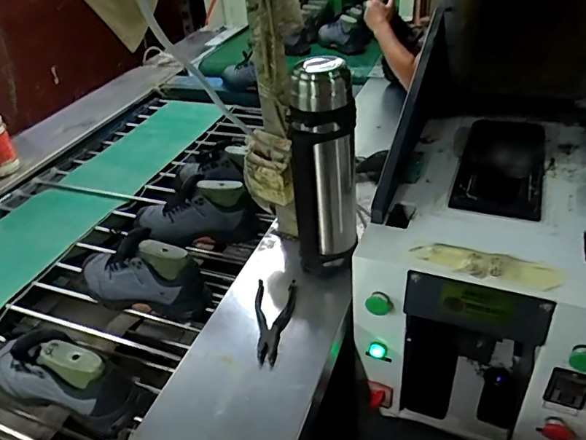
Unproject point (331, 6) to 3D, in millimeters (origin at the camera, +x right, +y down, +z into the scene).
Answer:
(206, -1145, 2553)

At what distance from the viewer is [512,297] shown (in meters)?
0.703

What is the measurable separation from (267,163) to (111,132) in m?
1.138

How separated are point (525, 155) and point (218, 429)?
850mm

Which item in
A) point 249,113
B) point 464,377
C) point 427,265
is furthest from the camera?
point 249,113

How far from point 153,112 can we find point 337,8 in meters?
1.183

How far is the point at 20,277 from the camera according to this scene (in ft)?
3.741

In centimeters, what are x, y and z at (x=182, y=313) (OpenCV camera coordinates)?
(-21.6, 18.3, 92.9)

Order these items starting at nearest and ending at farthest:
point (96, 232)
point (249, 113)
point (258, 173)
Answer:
1. point (258, 173)
2. point (96, 232)
3. point (249, 113)

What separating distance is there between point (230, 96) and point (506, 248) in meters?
1.387

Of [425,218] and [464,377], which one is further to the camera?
[464,377]

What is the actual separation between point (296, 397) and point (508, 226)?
0.462m

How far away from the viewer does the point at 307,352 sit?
32.29 inches

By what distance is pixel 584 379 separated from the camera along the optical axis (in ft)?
2.396

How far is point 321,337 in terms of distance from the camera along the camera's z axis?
86.6cm

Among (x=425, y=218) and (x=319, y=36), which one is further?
(x=319, y=36)

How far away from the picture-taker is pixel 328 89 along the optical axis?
2.509 feet

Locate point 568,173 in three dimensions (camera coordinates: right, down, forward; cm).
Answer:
(54.2, -9.1, 93.6)

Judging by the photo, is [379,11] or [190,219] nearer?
[190,219]

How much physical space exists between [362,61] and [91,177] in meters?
1.213

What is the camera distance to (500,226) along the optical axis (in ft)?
2.722

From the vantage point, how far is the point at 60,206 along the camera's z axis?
1368 mm

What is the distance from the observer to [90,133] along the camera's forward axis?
166.7 cm
